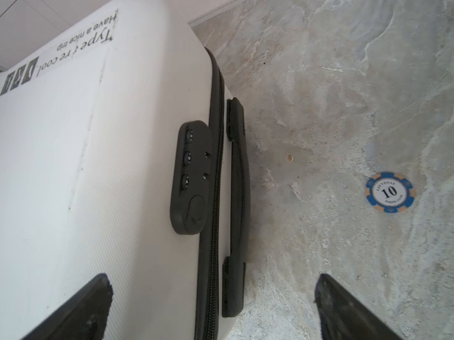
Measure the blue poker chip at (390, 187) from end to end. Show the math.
Real size ≈ 4.0 cm
Edge pixels: (390, 172), (390, 212)
Size in pixels = 212 - 172 = 40 px
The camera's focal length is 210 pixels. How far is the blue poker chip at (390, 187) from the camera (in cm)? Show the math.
Depth = focal length * real size / size in pixels = 210 * 4.0 / 40 = 21.0 cm
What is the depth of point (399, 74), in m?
0.252
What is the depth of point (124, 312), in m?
0.113
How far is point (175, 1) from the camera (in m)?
0.455
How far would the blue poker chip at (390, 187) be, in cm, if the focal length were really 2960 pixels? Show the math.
Depth = focal length * real size / size in pixels = 2960 * 4.0 / 40 = 296.0 cm
